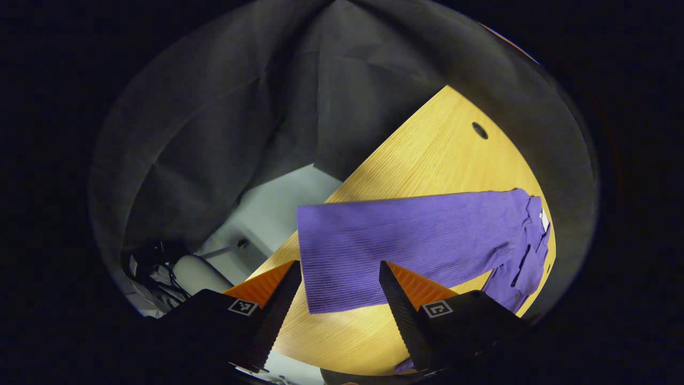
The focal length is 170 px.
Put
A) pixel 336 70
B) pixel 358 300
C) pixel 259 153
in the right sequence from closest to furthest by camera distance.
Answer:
pixel 358 300
pixel 336 70
pixel 259 153

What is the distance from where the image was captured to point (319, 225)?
0.551 ft

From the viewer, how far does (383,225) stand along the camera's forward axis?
0.583 feet

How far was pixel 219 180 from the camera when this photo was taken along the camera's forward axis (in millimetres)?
452

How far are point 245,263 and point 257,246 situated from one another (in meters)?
0.112

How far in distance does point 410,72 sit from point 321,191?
0.656 m

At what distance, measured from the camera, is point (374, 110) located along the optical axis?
50.5 centimetres

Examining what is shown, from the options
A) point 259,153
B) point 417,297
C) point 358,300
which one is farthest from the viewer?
point 259,153

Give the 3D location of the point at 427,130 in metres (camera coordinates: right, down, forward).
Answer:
(0.142, -0.122, 0.239)

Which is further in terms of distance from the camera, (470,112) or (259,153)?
(259,153)

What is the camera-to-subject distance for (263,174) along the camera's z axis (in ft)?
2.182

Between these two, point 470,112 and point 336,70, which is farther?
point 336,70

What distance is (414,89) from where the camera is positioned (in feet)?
1.324

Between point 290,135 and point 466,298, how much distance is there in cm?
69.1

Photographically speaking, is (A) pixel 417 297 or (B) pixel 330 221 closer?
(A) pixel 417 297

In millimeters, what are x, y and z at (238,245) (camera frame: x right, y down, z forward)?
(-458, 252, 625)

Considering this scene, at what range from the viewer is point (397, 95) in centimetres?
43.8

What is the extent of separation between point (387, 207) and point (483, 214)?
0.183 meters

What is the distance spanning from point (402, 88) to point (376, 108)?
0.401 feet

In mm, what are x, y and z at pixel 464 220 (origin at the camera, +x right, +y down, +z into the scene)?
(175, 41, 197)

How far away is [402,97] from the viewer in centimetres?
43.6

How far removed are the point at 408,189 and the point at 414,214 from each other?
0.117 feet

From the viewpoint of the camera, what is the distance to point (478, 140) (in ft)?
0.882
